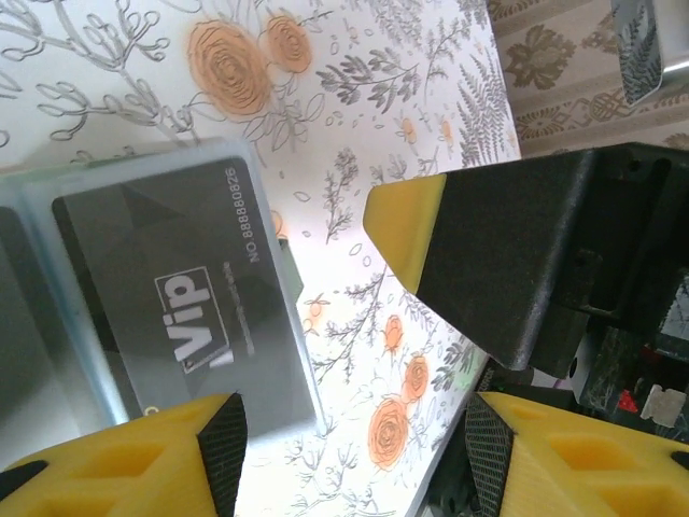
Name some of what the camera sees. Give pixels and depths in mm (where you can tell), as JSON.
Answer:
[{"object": "card holder", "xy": [32, 323], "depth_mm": 109}, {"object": "black credit card", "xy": [183, 312]}]

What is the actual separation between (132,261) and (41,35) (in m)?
0.07

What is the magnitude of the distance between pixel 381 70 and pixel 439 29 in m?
0.10

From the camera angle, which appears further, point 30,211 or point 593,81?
point 593,81

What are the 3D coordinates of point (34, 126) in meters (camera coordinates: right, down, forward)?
(-0.089, -0.038, 0.118)

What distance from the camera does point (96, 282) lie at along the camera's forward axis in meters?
0.12

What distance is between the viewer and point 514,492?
2.73 inches

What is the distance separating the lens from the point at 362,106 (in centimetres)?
24.1

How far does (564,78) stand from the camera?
454mm

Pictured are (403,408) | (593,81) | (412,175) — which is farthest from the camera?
(593,81)

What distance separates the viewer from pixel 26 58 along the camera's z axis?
0.388 feet

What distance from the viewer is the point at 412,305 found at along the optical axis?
10.54 inches

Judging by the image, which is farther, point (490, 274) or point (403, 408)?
point (403, 408)

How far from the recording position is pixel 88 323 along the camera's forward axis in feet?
0.39

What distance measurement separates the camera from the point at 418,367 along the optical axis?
26.8 cm

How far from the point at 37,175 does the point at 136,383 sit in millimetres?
66

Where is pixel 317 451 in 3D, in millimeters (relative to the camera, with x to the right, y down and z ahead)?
(-15, 90, 195)

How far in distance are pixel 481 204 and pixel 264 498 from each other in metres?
0.14
